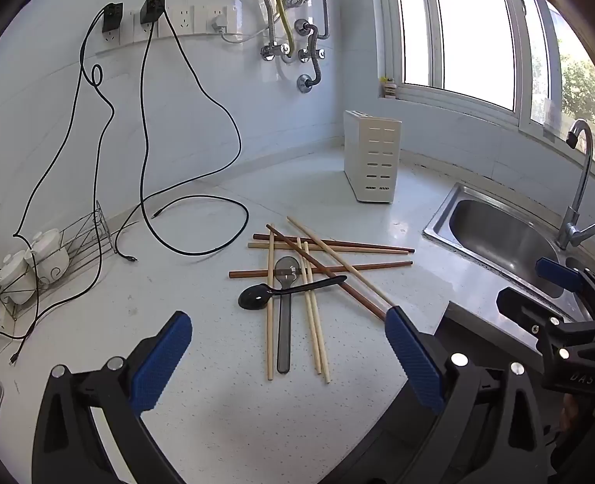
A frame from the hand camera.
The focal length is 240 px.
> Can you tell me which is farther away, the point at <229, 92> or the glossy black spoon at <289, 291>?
point at <229, 92>
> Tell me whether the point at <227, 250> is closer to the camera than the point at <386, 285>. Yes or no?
no
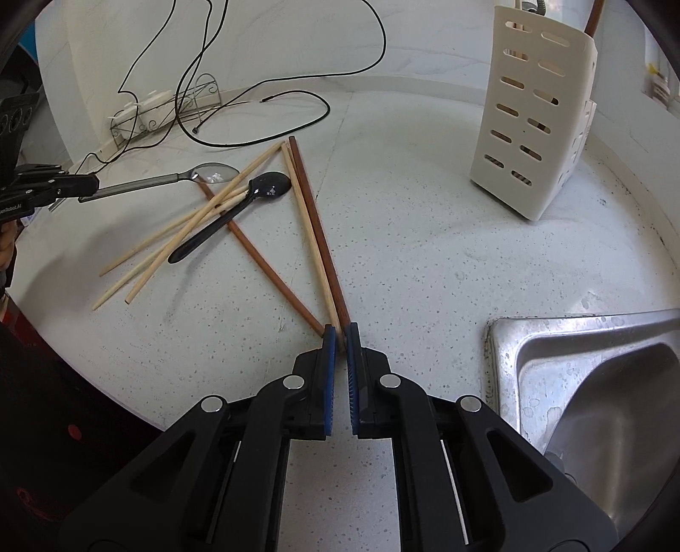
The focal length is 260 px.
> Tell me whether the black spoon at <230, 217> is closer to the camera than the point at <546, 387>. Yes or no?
no
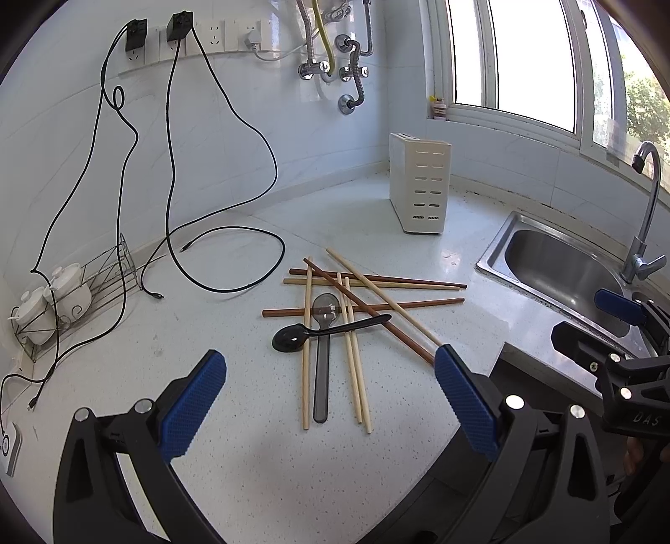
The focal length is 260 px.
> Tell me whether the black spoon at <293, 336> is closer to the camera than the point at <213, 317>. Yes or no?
yes
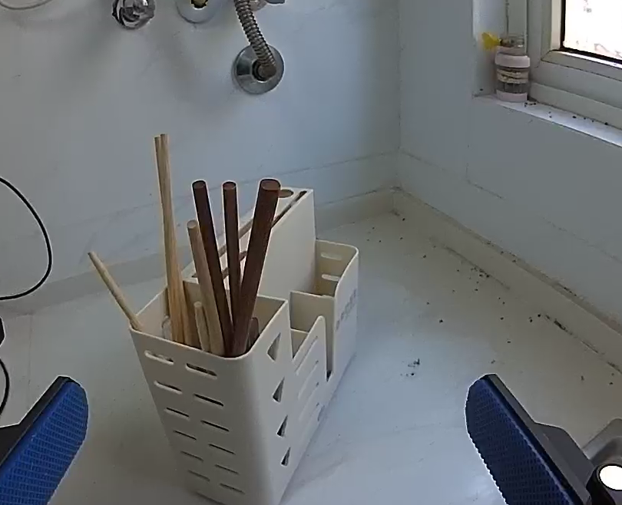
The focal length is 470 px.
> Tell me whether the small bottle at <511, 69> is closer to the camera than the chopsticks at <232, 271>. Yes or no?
no
